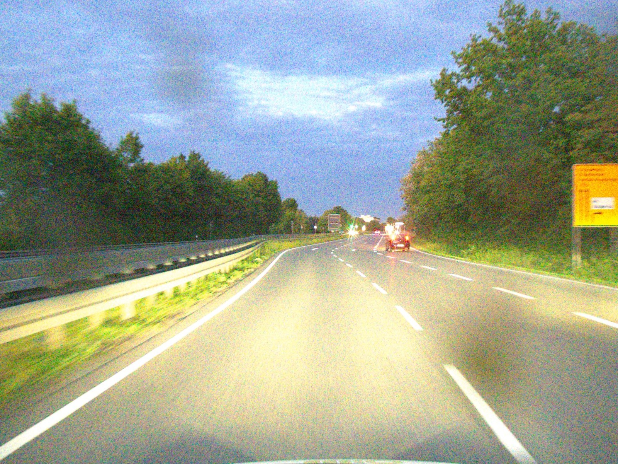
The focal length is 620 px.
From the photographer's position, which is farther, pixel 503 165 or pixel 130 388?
pixel 503 165

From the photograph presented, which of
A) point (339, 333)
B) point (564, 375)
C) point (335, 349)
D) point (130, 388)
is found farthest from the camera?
point (339, 333)

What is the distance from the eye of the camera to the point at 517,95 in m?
39.6

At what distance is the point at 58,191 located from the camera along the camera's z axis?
4253 centimetres

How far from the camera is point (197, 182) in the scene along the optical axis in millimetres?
76562

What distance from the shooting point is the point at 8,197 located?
40.1 metres

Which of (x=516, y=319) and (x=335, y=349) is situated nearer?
(x=335, y=349)

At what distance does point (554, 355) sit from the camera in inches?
325

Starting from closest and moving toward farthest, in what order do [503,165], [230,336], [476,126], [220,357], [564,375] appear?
[564,375], [220,357], [230,336], [503,165], [476,126]

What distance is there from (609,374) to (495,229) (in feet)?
141

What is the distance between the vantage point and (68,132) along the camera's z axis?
140 feet

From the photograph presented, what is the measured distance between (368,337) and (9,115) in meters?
38.1

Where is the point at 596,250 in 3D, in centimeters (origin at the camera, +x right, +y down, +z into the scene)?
(1345, 82, 2891)

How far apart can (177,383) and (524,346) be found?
16.6ft

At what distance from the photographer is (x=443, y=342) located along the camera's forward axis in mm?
9100

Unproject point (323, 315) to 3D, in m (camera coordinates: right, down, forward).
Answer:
(0.28, 1.50, 11.74)

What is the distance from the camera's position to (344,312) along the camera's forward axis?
1246 centimetres

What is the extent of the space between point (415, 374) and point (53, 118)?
40226 mm

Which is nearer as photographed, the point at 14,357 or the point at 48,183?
the point at 14,357

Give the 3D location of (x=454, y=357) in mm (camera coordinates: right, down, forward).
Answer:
(1857, 1535, 7965)

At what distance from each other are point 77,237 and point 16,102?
10752 millimetres

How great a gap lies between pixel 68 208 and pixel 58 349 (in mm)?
42072

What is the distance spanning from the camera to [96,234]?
52530 mm
